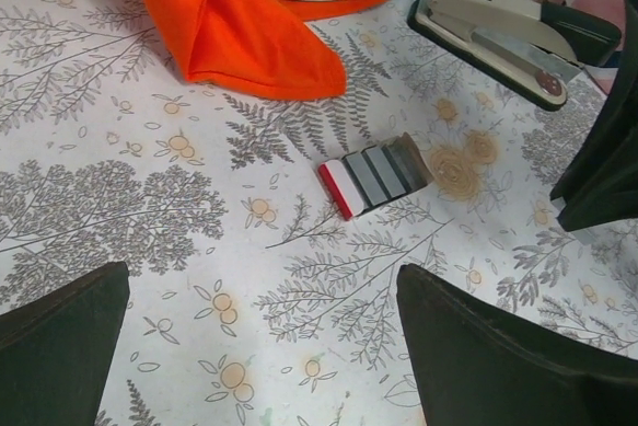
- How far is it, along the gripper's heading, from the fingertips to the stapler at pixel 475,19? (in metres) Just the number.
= 0.274
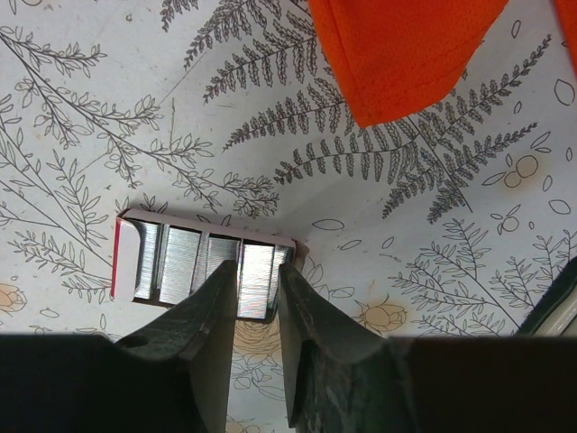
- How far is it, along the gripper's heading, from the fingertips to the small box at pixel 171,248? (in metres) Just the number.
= 0.007
